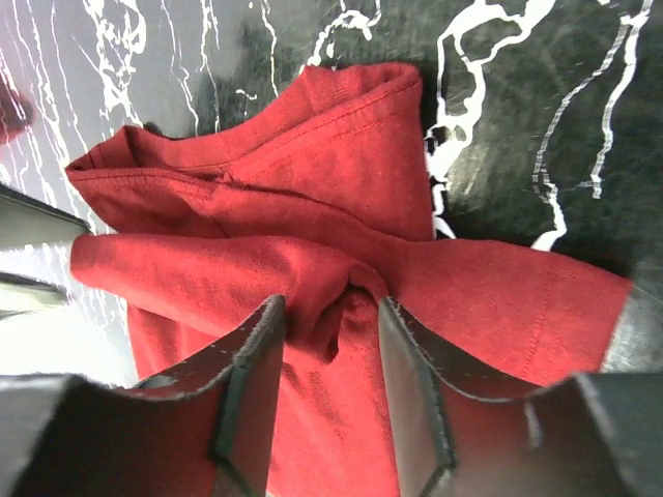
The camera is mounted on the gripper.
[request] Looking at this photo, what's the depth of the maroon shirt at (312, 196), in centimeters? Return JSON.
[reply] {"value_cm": 17.7}
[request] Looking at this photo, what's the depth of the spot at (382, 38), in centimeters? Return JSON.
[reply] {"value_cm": 14.7}
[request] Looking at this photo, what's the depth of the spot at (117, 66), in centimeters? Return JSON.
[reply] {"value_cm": 24.5}
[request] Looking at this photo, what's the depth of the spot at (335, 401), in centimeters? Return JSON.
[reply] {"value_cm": 17.7}
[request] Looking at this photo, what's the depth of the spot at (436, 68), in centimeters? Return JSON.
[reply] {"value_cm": 14.0}
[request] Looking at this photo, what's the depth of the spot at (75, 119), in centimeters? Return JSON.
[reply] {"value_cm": 29.7}
